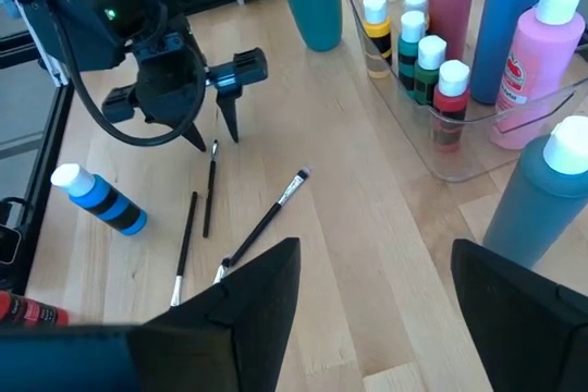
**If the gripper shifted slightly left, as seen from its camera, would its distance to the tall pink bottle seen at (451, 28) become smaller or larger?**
larger

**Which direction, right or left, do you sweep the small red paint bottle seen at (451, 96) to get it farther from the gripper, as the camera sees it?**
right

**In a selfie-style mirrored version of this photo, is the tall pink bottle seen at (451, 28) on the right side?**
no

